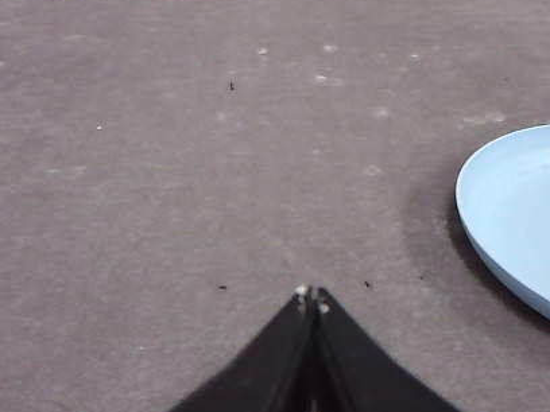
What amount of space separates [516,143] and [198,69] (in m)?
0.287

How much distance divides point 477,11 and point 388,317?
0.484m

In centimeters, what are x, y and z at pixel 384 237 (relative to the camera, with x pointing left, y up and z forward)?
(-6.1, -1.8, 33.9)

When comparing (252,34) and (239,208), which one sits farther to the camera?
(252,34)

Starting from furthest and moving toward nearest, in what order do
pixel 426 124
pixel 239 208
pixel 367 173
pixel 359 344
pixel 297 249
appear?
pixel 426 124
pixel 367 173
pixel 239 208
pixel 297 249
pixel 359 344

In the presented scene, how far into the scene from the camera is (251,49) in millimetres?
580

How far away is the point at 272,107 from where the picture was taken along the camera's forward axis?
477mm

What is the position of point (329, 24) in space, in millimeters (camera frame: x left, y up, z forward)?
(-57, 190, 631)

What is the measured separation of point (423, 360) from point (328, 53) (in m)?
0.367

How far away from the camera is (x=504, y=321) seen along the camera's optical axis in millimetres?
284

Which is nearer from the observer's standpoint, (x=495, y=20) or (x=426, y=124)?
(x=426, y=124)

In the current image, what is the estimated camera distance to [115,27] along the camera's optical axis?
633mm

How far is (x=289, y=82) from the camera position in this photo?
0.513m

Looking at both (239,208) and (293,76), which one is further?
(293,76)

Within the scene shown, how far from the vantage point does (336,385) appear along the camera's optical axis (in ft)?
0.301

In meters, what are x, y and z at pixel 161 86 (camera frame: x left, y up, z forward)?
(0.094, 0.099, 0.512)

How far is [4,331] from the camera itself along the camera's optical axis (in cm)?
29.1

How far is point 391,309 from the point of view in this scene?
29.4 centimetres

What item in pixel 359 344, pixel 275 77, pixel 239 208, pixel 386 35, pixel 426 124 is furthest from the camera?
pixel 386 35

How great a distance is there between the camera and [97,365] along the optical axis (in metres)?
0.272

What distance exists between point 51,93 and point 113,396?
318 mm

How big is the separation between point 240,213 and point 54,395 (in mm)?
143
